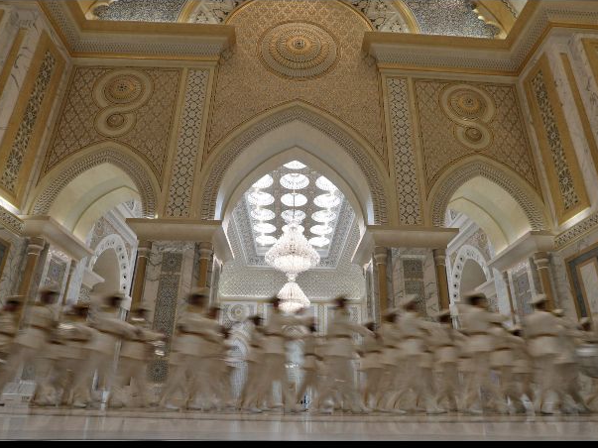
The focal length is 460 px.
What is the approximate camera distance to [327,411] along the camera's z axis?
13.1ft

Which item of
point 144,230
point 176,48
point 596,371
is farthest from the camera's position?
point 176,48

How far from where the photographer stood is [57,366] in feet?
11.8

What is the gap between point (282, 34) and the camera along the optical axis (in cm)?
787

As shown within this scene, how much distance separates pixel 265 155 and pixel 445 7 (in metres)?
4.15

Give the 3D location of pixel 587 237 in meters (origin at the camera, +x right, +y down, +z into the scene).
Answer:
(3.62, 0.17, 5.90)

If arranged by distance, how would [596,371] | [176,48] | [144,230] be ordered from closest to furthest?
1. [596,371]
2. [144,230]
3. [176,48]

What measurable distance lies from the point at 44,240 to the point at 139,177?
1500 mm

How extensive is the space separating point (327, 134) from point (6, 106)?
4.40 m

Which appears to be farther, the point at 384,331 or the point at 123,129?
the point at 123,129

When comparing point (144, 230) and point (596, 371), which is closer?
point (596, 371)

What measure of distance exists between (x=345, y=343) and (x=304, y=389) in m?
0.55

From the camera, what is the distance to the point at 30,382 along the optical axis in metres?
5.62

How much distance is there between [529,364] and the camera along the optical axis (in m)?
3.87

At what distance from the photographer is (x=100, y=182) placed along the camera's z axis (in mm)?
7338

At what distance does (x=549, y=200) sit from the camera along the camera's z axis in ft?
22.1

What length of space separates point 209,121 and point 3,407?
4.65 metres

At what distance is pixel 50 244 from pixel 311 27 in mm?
5432

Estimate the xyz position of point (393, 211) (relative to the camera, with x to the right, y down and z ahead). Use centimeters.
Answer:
(132, -18, 654)

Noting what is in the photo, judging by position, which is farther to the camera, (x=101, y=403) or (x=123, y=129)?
(x=123, y=129)

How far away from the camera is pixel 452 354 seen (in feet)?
13.1

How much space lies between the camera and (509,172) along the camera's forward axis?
6.99m

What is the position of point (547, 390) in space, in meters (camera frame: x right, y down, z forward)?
(1.99, 1.33, 3.76)
